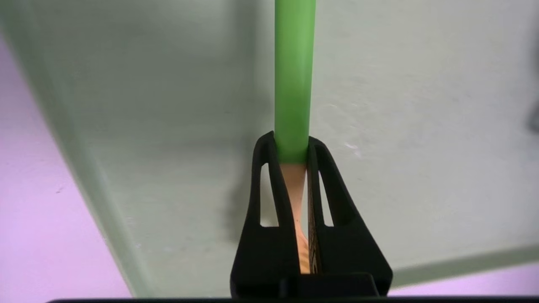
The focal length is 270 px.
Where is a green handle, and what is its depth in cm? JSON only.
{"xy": [292, 110], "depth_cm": 12.5}
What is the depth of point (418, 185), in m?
0.180
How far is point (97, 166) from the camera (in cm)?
14.8
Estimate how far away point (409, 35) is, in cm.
13.8
